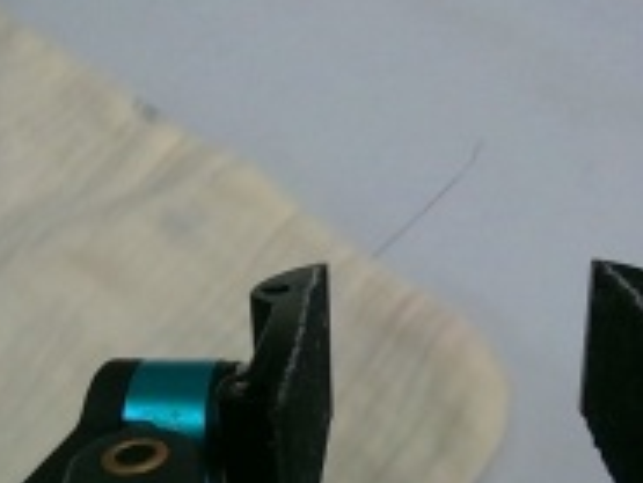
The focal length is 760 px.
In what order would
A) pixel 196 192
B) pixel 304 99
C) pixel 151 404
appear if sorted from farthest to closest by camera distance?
pixel 304 99, pixel 196 192, pixel 151 404

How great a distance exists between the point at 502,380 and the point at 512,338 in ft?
0.045

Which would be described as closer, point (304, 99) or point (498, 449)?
point (498, 449)

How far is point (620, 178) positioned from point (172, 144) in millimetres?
149

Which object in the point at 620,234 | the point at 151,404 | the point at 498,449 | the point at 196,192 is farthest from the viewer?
the point at 196,192

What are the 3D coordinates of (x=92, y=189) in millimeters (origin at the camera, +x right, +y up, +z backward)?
(-74, 17, -255)

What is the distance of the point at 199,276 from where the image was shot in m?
0.230

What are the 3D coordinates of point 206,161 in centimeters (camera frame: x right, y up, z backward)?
(-3.7, 2.6, -25.8)

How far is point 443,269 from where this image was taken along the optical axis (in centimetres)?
22.3

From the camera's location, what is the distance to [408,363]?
20.6 centimetres

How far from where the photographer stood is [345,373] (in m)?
0.205

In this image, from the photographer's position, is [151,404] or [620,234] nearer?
[151,404]

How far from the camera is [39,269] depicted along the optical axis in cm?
23.6

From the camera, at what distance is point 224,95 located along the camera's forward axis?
0.277 metres

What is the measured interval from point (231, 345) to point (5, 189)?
10.1cm

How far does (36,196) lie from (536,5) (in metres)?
0.197

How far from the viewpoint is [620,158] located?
0.244 metres

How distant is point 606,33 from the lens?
0.283 meters

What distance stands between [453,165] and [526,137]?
0.092 feet

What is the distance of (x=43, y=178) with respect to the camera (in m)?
0.259

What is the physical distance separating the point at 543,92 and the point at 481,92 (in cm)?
2.2

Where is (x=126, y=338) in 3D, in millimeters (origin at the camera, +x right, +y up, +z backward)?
(-55, -28, -218)

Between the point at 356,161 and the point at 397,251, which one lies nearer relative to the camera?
the point at 397,251
